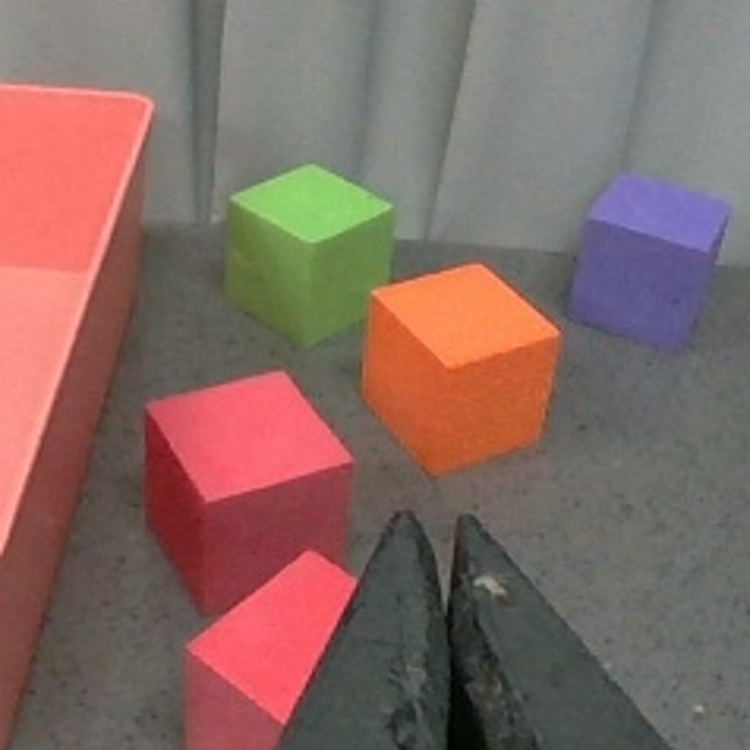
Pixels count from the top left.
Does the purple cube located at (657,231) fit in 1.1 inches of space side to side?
Nope.
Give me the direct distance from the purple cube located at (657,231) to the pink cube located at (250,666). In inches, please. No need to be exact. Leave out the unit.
13
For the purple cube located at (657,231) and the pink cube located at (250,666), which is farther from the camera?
purple cube
